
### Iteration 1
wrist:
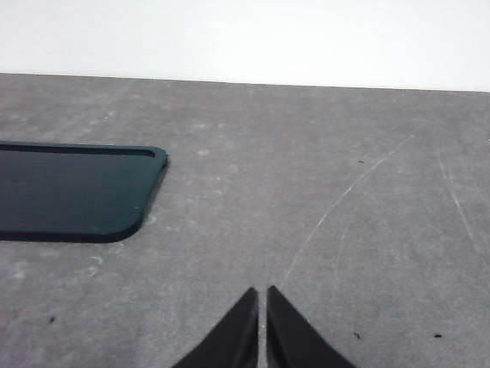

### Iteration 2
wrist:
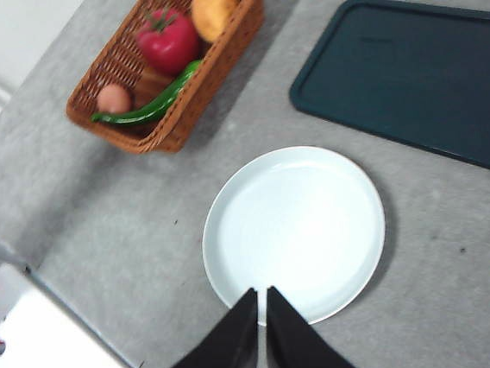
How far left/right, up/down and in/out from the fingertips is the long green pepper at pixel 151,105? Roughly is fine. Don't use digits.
thirteen centimetres to the left, then one centimetre up, then thirty-eight centimetres forward


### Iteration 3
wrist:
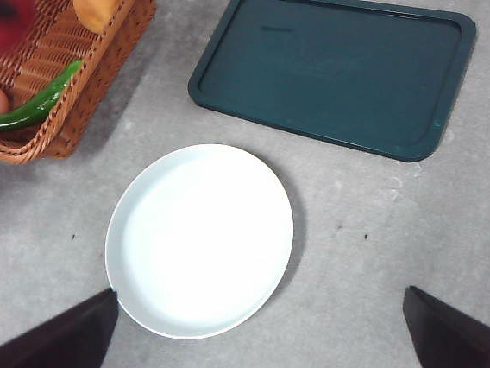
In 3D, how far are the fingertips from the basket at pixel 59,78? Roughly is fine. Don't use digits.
forty centimetres


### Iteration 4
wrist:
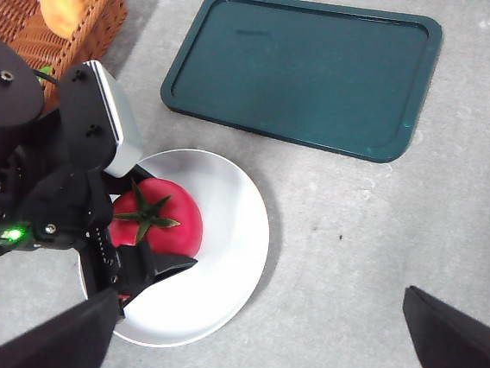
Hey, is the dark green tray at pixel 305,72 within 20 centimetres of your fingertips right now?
no

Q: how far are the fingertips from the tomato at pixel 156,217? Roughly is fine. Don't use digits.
eighteen centimetres

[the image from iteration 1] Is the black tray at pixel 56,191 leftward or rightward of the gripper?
left

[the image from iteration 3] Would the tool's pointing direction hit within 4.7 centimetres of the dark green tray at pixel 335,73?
no

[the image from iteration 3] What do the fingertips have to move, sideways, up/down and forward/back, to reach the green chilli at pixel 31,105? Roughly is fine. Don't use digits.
twenty-four centimetres to the left, then two centimetres up, then thirty-two centimetres forward

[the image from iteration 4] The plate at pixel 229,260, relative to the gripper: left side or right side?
left

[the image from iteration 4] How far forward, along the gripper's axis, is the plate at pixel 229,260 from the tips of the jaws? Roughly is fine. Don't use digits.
twenty-one centimetres

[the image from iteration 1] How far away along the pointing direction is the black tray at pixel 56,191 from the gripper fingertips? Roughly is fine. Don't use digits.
twenty-five centimetres

